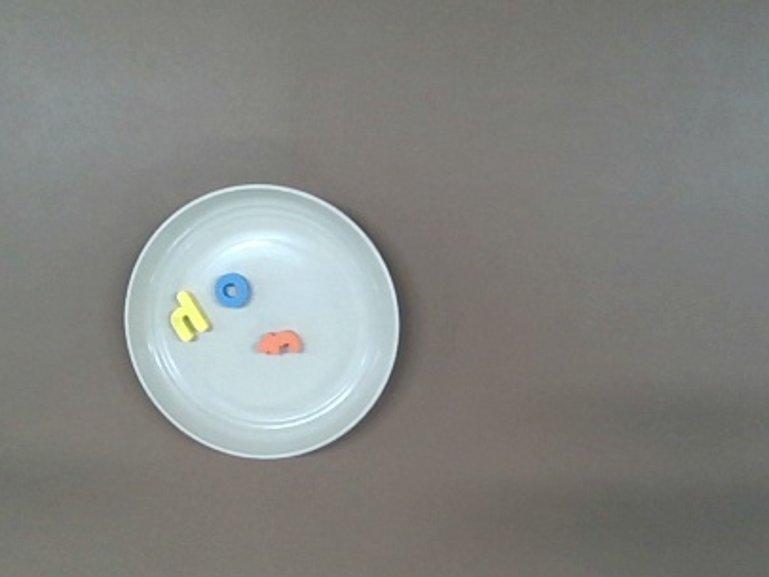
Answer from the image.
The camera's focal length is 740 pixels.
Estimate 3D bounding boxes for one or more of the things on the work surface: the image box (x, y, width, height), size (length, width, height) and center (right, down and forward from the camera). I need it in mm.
- white plate: [125, 184, 274, 275]; [196, 193, 20]; [-90, 27, 539] mm

